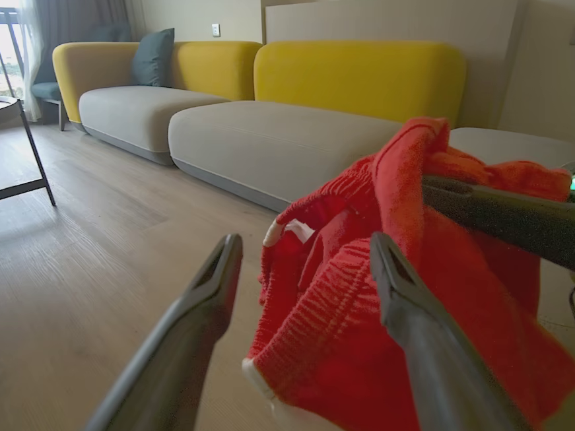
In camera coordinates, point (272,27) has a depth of 198 cm.
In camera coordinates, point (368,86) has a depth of 137 cm.
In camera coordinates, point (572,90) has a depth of 126 cm.
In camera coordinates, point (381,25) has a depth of 153 cm.
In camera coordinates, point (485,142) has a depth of 95 cm.
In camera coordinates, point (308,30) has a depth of 182 cm.
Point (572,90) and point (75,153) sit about 267 cm from each other.
